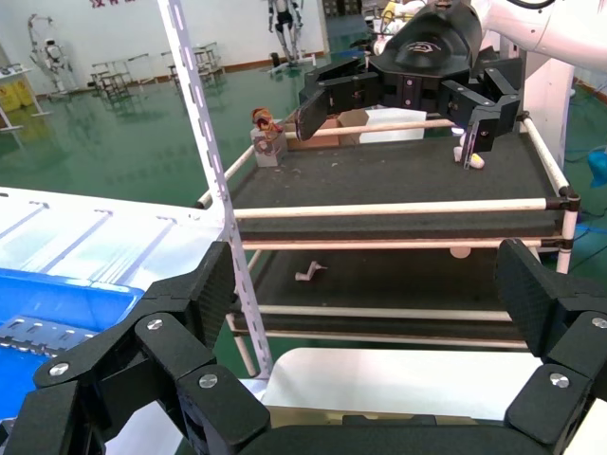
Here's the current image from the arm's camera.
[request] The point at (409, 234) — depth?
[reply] 117 centimeters.
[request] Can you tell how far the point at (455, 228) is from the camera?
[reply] 113 centimeters.
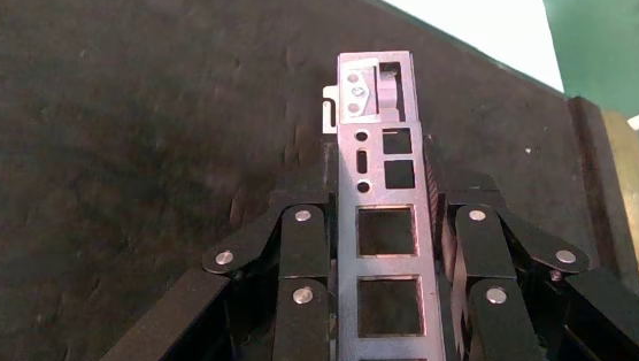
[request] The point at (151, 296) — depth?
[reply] 16 centimeters.
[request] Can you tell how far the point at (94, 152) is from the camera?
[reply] 17 centimeters.
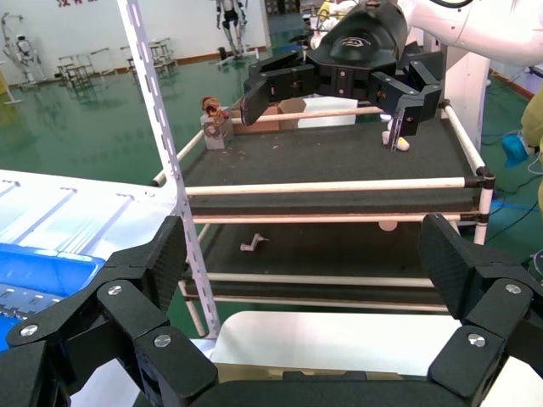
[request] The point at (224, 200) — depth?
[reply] 129 centimeters.
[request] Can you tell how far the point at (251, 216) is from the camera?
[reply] 126 centimeters.
